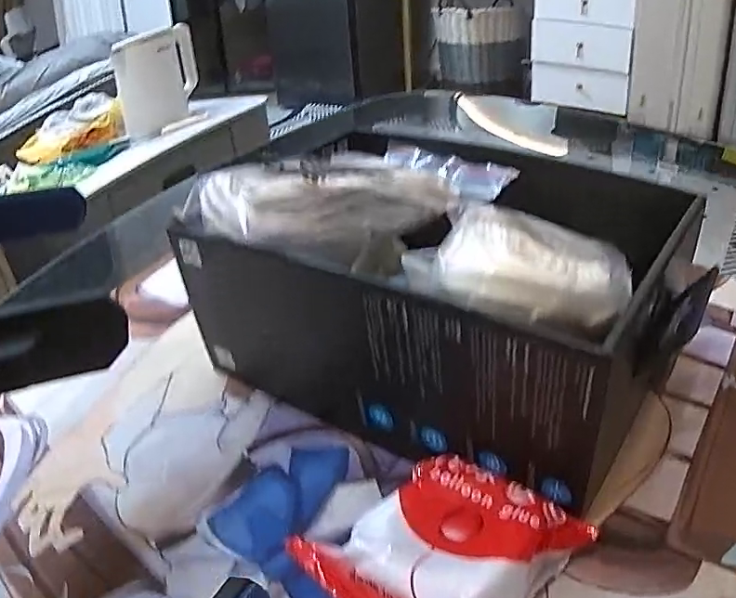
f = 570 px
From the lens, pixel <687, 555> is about 14 centimeters away.
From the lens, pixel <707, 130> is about 156 centimeters away.
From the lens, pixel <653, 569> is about 14 centimeters away.
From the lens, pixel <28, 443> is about 24 centimeters away.
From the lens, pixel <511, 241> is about 15 centimeters away.
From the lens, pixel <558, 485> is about 15 centimeters away.
